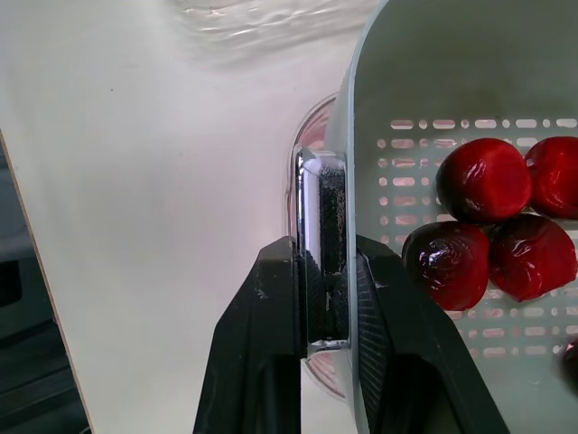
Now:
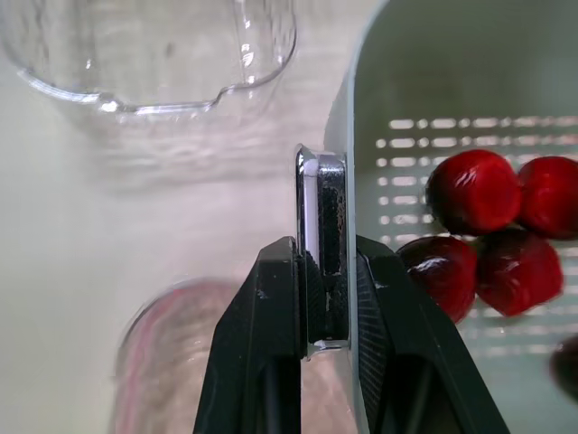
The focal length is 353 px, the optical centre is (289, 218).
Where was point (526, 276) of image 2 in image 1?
moved
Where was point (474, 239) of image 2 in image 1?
moved
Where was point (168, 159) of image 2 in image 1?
[260, 23]
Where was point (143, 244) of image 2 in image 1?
[254, 108]
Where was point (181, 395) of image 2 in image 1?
hidden
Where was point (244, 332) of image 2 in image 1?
on the gripper
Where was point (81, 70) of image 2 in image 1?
out of view
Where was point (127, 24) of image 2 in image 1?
out of view
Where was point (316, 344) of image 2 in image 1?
on the gripper
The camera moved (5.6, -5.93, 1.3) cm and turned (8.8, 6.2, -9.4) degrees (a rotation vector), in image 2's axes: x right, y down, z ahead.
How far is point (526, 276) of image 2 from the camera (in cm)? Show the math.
Same point in image 1: it moved, so can't triangulate
Depth by eye ≈ 11.2 cm
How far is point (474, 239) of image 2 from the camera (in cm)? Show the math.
Same point in image 1: it moved, so can't triangulate
Depth by eye ≈ 12.3 cm
